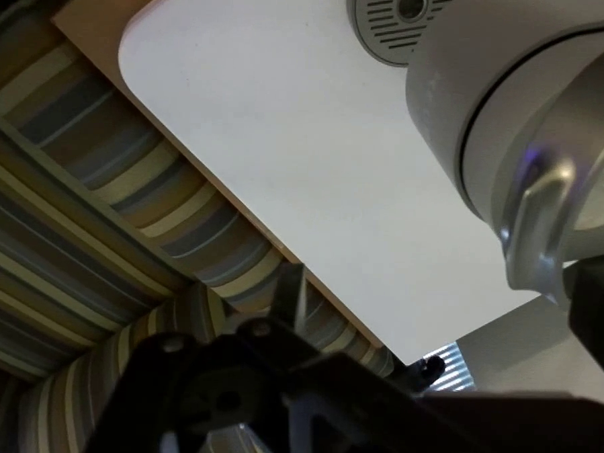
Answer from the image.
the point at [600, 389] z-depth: 0.911 m
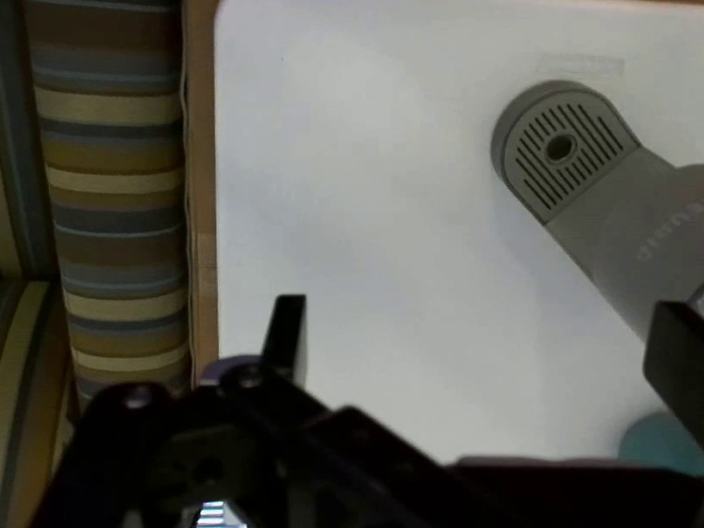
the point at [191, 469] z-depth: 0.113 m
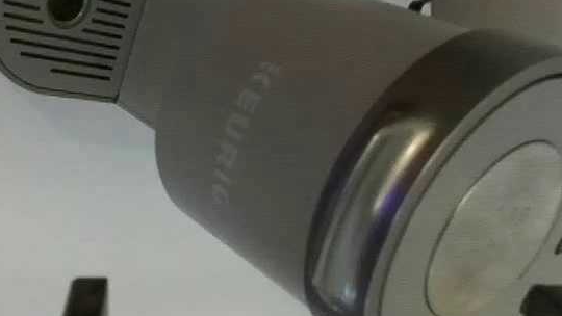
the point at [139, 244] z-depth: 0.594 m
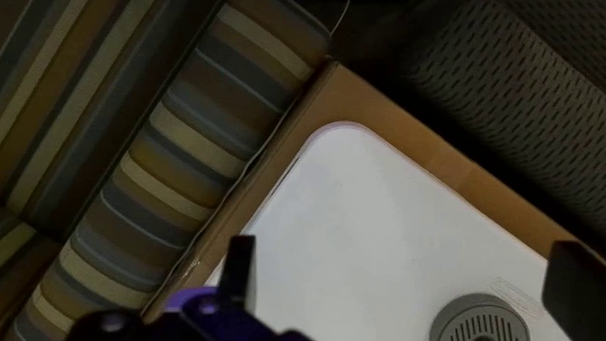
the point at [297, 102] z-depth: 0.642 m
